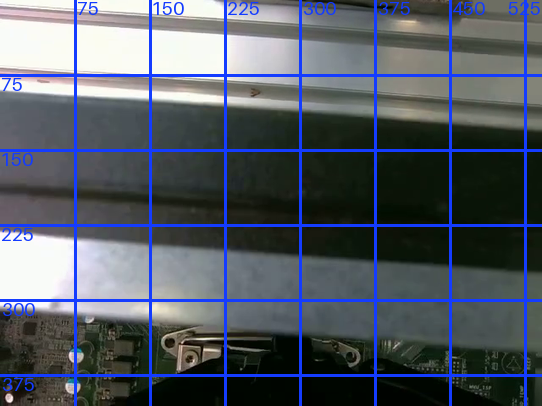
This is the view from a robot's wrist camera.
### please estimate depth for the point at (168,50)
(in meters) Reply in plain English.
Depth: 0.21 meters.

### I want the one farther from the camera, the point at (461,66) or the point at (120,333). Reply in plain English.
The farther one is the point at (461,66).

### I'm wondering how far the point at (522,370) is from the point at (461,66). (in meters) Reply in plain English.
Looks like 0.18 meters.

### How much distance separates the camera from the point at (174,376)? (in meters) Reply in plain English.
Maybe 0.10 meters.

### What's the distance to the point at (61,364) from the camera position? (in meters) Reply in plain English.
0.17 meters.

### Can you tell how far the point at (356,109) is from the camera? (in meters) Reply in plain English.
Its depth is about 0.21 meters.

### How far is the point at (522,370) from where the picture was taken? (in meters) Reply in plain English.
I'd estimate 0.17 meters.

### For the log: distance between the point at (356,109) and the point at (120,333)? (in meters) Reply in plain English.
Approximately 0.19 meters.

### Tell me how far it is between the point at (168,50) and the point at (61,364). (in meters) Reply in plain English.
0.19 meters

